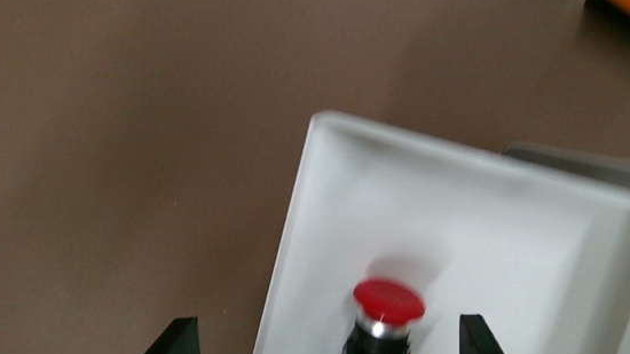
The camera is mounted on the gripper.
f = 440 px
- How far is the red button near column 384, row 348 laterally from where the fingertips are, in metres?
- right 0.025m
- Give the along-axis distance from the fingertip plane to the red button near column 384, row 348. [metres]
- 0.066m
